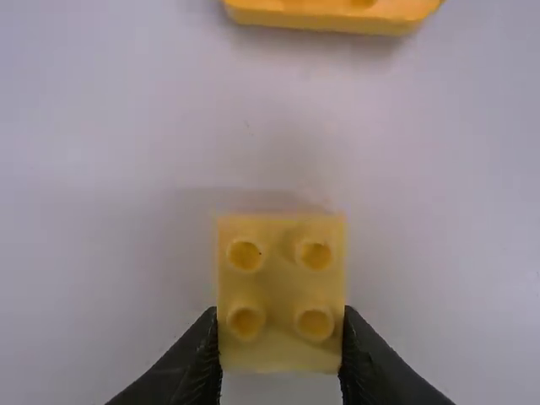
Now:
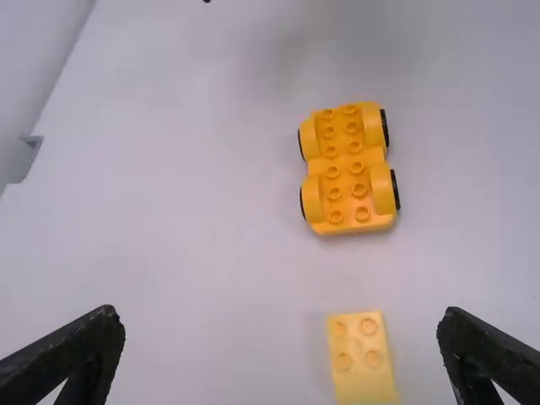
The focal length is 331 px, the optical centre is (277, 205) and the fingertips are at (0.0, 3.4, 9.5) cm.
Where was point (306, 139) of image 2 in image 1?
out of view
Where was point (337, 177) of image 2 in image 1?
out of view
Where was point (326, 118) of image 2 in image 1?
out of view
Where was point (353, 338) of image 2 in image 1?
[276, 273]
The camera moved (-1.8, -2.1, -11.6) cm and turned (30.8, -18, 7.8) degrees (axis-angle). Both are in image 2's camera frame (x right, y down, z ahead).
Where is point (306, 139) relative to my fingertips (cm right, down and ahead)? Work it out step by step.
Same point in image 1: out of view, so can't triangulate
Estimated depth ≈ 22.8 cm
Right of the camera = (x - centre x) * depth / focal length = (306 - 277) * 22.8 / 331 = 2.0 cm
Down from the camera = (y - centre y) * depth / focal length = (139 - 205) * 22.8 / 331 = -4.5 cm
From the fingertips = (right, down, depth) - fingertips = (2.0, -4.5, 22.8) - (0.0, 3.4, 9.5) = (2.0, -7.9, 13.3) cm
Between the fingers? no
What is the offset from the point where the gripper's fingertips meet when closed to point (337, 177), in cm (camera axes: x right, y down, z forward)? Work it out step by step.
Same point in image 1: out of view, so can't triangulate
Estimated depth ≈ 21.7 cm
Right of the camera = (x - centre x) * depth / focal length = (337 - 277) * 21.7 / 331 = 3.9 cm
Down from the camera = (y - centre y) * depth / focal length = (177 - 205) * 21.7 / 331 = -1.8 cm
From the fingertips = (right, down, depth) - fingertips = (3.9, -1.8, 21.7) - (0.0, 3.4, 9.5) = (3.9, -5.2, 12.2) cm
Between the fingers? no
